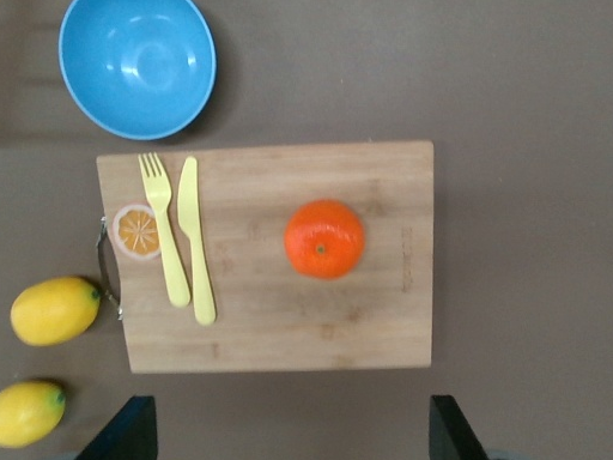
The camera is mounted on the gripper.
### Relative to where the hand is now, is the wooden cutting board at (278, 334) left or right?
Left.

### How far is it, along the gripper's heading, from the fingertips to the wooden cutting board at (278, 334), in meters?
0.322 m.

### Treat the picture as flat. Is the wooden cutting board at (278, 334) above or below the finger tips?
Above.

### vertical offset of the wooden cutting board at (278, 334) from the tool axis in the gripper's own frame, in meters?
Down by 0.077 m.

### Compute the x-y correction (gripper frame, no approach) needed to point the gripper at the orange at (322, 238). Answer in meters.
Right by 0.009 m / up by 0.033 m.

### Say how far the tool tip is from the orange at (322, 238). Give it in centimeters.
25.2 cm.

